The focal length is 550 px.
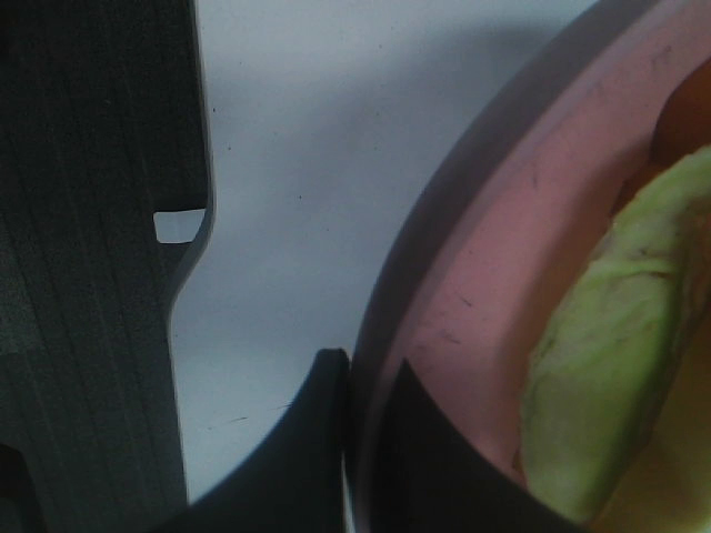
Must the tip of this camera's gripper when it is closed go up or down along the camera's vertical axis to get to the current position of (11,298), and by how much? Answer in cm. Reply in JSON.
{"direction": "down", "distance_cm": 5.8}

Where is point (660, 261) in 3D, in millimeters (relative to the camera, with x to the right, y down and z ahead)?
(62, 3, 114)

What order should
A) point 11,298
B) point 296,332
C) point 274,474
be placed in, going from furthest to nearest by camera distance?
1. point 11,298
2. point 296,332
3. point 274,474

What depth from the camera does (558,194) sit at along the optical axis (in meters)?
0.11

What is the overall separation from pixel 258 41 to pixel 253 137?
37mm

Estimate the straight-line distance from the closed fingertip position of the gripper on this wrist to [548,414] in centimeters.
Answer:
4.2

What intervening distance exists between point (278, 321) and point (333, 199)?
0.07m

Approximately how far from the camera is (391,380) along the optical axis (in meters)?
0.10

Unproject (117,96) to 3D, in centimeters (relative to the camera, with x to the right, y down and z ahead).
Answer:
(-38.6, -24.5, 90.6)

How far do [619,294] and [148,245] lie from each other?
1.01 metres

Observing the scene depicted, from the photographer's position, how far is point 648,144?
4.45 inches

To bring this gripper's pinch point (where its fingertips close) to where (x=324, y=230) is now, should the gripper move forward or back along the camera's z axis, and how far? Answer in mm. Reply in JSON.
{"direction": "forward", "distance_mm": 138}

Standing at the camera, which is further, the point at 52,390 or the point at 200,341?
the point at 52,390

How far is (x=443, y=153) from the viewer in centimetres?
26.3

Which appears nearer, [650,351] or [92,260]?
[650,351]

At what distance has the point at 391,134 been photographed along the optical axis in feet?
0.82

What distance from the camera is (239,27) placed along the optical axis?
0.21 metres

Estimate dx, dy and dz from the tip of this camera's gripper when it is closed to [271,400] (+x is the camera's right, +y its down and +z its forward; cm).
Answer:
(-4.4, 4.8, 16.9)

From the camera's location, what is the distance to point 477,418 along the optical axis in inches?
5.00

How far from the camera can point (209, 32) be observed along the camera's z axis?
0.674 feet

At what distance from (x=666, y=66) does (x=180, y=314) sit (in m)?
0.21

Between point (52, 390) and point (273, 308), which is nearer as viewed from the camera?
point (273, 308)

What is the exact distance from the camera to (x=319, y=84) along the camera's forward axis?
228 millimetres

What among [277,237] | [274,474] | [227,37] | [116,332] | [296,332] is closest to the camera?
[274,474]

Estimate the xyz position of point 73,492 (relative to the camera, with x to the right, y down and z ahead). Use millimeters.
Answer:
(-609, 530, 1212)

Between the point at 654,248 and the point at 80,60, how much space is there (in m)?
0.94

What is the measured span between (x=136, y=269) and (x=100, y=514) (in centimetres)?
62.7
